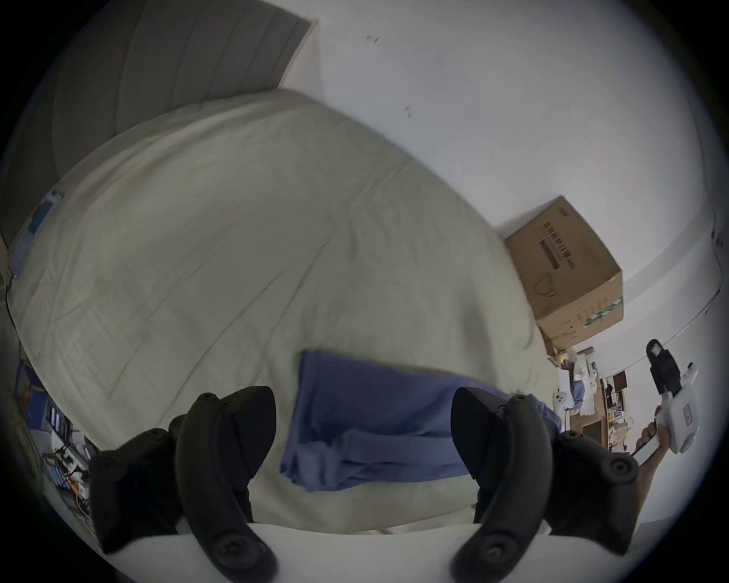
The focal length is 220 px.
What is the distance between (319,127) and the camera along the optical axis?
52.0cm

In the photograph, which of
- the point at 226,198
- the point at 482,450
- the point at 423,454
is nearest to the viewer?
the point at 482,450

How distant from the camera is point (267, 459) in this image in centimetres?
14.0

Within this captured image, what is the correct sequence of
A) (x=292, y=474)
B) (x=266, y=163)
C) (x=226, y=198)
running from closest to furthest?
(x=292, y=474), (x=226, y=198), (x=266, y=163)

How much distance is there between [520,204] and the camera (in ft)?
3.153

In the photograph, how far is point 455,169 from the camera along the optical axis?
2.993ft

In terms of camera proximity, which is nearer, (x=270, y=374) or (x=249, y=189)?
(x=270, y=374)

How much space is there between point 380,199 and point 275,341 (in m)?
0.390

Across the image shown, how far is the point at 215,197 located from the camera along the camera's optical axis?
234 millimetres

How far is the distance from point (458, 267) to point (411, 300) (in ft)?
0.786

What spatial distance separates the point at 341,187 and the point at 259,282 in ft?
0.904

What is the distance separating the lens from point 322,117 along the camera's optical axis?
0.590 metres

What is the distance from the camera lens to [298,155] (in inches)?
15.06

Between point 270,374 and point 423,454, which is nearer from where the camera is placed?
point 270,374

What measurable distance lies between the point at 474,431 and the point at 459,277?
46.3 cm

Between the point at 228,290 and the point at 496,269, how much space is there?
0.819 metres

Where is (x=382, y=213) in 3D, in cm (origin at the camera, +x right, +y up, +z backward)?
(3.7, 16.4, -43.0)

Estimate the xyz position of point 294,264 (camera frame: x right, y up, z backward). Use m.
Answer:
(-0.087, 0.035, -0.257)

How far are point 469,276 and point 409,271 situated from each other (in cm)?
24.1

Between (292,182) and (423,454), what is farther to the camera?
(292,182)

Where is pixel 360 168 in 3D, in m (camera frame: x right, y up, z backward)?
(-0.012, 0.316, -0.493)

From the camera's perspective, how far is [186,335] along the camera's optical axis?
0.499ft

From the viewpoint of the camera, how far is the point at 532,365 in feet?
1.779
